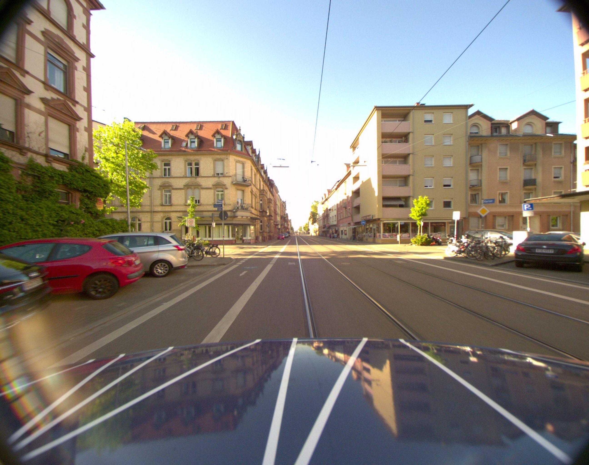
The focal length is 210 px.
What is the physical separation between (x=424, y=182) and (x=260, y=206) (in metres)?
24.9

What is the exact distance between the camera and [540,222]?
89.9ft

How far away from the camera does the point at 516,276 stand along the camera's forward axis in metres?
7.76

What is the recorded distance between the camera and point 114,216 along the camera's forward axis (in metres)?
27.5

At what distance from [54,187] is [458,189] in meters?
37.0

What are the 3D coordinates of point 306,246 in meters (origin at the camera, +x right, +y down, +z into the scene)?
(1.28, 1.36, 23.48)

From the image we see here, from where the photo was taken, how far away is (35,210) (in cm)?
813

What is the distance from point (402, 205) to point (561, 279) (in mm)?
22605

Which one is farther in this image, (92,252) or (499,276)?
(499,276)

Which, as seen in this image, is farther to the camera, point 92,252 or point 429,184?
point 429,184

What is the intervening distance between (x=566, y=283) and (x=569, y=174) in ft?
117

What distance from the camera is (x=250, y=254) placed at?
16023 millimetres

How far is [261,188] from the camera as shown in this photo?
3901 centimetres

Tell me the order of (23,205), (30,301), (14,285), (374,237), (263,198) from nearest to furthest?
(14,285) → (30,301) → (23,205) → (374,237) → (263,198)

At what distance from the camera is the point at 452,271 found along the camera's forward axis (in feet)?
28.6

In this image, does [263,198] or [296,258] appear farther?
[263,198]

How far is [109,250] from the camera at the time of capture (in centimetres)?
547

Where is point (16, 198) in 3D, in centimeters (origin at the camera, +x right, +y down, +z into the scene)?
(-1009, -130, 747)

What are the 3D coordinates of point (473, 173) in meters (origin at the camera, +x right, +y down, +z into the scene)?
(23.79, -8.21, 27.69)

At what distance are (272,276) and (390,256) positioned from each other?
354 inches

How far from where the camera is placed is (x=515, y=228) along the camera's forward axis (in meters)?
27.4

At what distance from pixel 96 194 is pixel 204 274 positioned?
9.87 m

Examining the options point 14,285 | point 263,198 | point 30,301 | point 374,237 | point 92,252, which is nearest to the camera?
point 14,285
